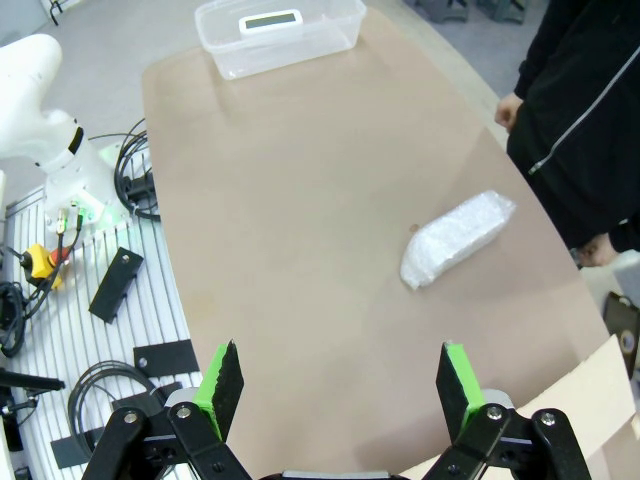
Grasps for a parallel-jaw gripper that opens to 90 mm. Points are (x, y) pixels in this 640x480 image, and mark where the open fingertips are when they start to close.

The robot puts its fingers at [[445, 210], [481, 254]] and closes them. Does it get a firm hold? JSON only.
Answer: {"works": true}

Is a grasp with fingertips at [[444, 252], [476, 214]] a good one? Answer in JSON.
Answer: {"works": false, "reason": "too_narrow"}

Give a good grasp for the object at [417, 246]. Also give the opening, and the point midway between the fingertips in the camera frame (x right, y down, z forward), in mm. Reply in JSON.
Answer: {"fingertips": [[451, 207], [471, 259]], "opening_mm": 82, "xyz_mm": [194, -22, 473]}

